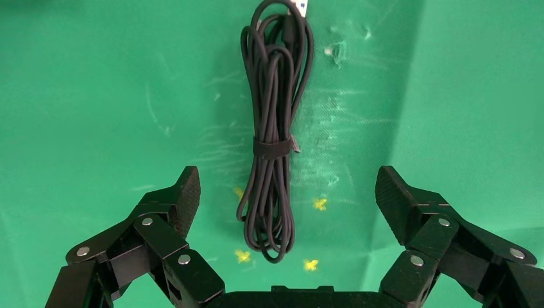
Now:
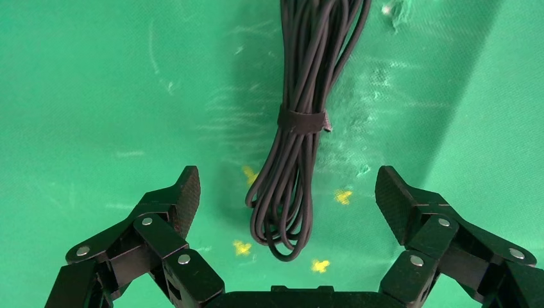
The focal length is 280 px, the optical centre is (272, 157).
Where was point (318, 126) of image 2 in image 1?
[285, 150]
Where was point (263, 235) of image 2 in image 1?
[256, 242]
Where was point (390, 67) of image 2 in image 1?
[339, 95]
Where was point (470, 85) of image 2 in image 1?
[407, 102]
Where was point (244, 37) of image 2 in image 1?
[220, 86]
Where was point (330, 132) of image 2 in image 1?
[299, 152]
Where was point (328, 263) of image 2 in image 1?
[317, 261]
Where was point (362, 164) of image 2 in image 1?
[331, 175]
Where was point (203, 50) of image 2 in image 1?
[189, 100]
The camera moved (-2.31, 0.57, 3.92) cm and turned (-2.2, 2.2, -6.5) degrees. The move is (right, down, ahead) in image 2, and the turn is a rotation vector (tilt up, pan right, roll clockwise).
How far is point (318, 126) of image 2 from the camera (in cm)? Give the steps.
Match in image 1: (285, 150)
Lens distortion: small
With the camera's turn undone = (285, 150) rotated by (2.2, -2.2, 6.5) degrees = (276, 140)
Shift in x = 276 - 318 = -42 px
Pixels from centre = 276 - 272 = 4 px
Depth = (focal length · move right - pixels from centre · move ahead) / shift = (280 · (-2.31) - 4 · 3.92) / (-42) = (-646.8 - 15.68) / (-42) = -662.48 / (-42) = 15.8 cm
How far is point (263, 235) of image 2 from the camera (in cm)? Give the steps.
Match in image 1: (256, 242)
Lens distortion: small
With the camera's turn undone = (256, 242) rotated by (2.2, -2.2, 6.5) degrees = (237, 228)
Shift in x = 237 - 263 = -26 px
Pixels from centre = 237 - 272 = -35 px
Depth = (focal length · move right - pixels from centre · move ahead) / shift = (280 · (-2.31) - (-35) · 3.92) / (-26) = (-646.8 - (-137.2)) / (-26) = -509.6 / (-26) = 19.6 cm
